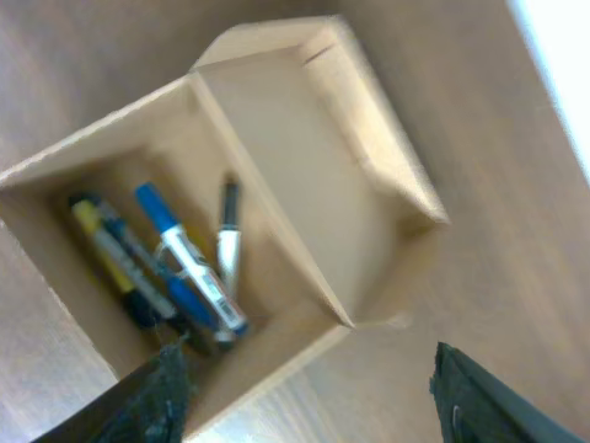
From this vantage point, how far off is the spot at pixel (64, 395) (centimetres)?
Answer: 32.9
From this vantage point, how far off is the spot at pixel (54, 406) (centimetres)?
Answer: 32.8
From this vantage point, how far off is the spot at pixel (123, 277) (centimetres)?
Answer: 31.1
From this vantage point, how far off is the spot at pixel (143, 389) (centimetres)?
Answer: 7.2
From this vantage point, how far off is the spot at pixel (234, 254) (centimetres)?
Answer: 34.5
